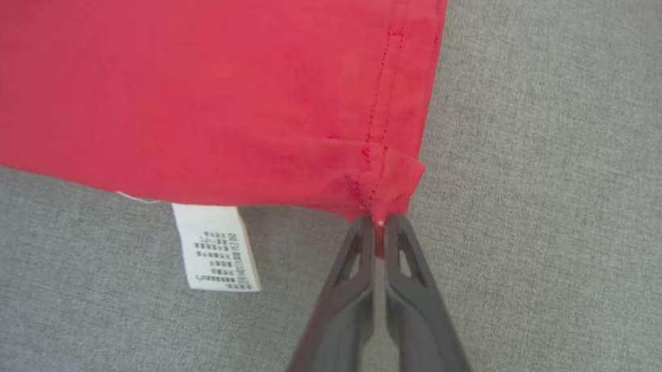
Looking at this photo, what's the depth of the red cloth @ column 160, row 42? I need it in centimeters. -> 16.8
Could you check if the spot at pixel column 127, row 232 is closer to the camera than 7 cm? True or false? -> false
